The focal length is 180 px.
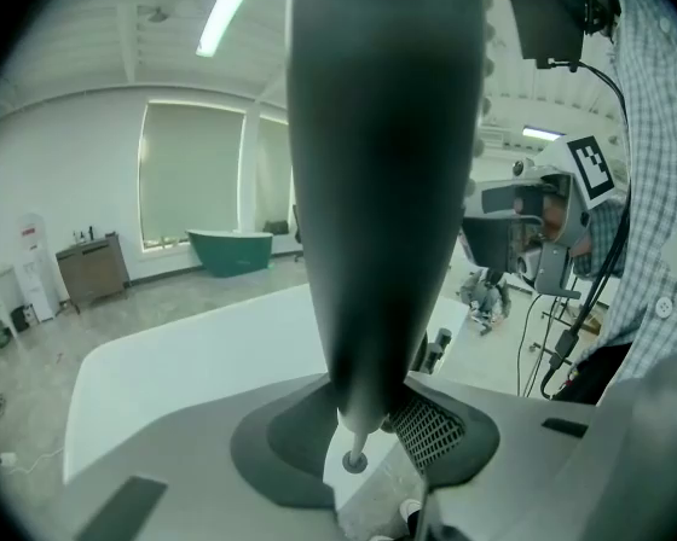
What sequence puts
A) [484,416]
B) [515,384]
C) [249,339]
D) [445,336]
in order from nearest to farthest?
[484,416] < [445,336] < [249,339] < [515,384]

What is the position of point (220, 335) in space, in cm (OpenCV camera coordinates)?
(-47.9, 25.4, 65.6)

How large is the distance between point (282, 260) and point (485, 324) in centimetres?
338.4

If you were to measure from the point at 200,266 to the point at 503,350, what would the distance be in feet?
13.59

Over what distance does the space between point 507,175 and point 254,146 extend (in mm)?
4789

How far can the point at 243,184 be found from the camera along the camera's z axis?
2.86 metres

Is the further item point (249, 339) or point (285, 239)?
point (285, 239)

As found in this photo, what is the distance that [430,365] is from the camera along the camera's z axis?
0.43 meters

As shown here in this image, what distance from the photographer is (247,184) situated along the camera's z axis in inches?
114.29

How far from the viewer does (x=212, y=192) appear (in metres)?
2.60

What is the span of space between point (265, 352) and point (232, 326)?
0.17m

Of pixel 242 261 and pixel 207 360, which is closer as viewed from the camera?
pixel 207 360

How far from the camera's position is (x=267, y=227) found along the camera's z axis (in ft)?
11.01

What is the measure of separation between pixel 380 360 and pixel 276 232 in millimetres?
3676

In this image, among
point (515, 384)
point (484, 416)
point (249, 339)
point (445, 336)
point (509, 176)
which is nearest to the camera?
point (484, 416)

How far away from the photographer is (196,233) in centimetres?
207.0

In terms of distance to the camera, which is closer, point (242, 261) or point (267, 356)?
point (267, 356)

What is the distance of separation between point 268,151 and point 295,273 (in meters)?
2.28

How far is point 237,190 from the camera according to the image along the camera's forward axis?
113.47 inches

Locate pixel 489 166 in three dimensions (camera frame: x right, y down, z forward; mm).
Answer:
(3022, -2222, 2772)

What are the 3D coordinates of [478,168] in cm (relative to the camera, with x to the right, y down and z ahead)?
(285.5, -220.3, 293.9)

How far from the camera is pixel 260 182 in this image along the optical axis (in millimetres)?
3058

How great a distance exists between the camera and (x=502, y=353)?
3.923 ft
